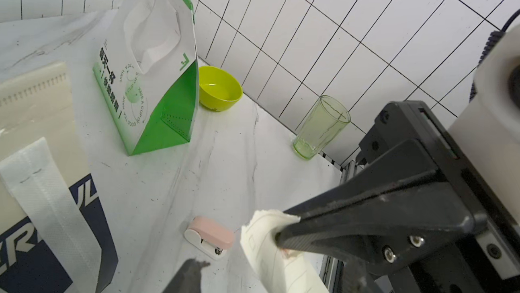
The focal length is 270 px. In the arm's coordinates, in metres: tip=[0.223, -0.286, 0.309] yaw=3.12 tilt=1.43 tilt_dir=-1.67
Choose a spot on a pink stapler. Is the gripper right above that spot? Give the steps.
Pink stapler: pixel (208, 235)
Where the gripper would land: below the picture
Offset right in the picture ≈ 0.048 m
Offset up in the picture ≈ 0.168 m
Picture right, in the arm's axes = (cos(yaw), sin(yaw)) = (cos(3.12), sin(3.12)) = (-1.000, 0.022)
Picture up, in the arm's axes = (-sin(yaw), cos(yaw)) = (-0.022, -1.000)
Move = offset right × picture right + offset up × picture up = 0.048 × (-1.000, 0.022) + 0.168 × (-0.022, -1.000) = (-0.052, -0.167) m
Target = tip + move = (0.223, -0.286) + (-0.052, -0.167) = (0.171, -0.453) m
Distance to move = √((-0.052)² + (-0.167)²) = 0.175 m
Lined up (within 0.02 m)? 0.175 ≥ 0.02, so no
